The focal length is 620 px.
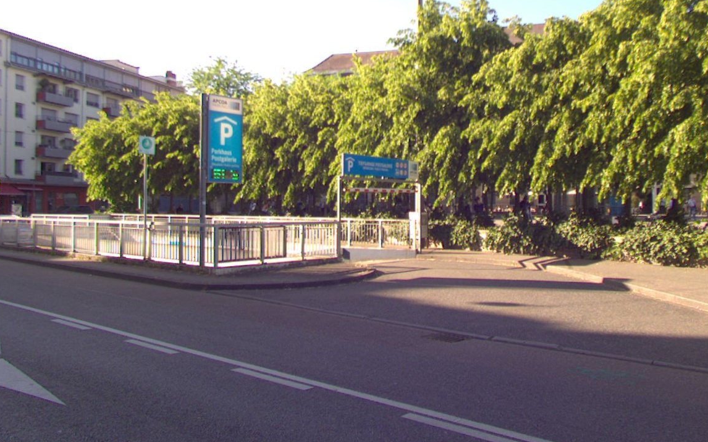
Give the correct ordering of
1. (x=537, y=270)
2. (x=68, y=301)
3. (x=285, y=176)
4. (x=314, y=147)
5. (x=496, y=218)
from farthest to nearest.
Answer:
(x=285, y=176) → (x=314, y=147) → (x=496, y=218) → (x=537, y=270) → (x=68, y=301)

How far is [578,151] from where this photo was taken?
1512 cm

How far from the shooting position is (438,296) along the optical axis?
36.2 feet

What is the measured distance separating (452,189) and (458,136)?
6.30 ft

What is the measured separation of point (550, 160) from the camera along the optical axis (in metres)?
15.9

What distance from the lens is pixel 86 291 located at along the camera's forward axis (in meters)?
12.0

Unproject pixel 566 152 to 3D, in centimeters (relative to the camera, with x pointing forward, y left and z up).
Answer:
(1560, -543, 171)

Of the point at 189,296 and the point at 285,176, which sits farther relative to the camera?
the point at 285,176

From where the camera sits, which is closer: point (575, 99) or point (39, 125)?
point (575, 99)

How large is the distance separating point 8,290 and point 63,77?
63.7 m

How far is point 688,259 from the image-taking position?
14.1 m

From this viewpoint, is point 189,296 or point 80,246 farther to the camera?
point 80,246

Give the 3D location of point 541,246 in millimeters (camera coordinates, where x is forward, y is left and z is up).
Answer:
(17591, -5359, -683)

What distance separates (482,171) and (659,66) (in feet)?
21.9

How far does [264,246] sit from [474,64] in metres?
9.39

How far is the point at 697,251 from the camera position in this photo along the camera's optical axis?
13.9m

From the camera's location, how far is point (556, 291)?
11.4 m

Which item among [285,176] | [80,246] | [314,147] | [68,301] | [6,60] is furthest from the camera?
[6,60]

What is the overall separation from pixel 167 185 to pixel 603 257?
2531 centimetres

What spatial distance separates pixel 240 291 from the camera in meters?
11.9

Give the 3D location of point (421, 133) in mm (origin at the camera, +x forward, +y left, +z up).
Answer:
(19955, -2210, 2773)

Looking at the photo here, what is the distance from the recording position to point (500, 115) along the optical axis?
59.1ft

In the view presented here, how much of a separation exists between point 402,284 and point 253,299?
3.19 metres
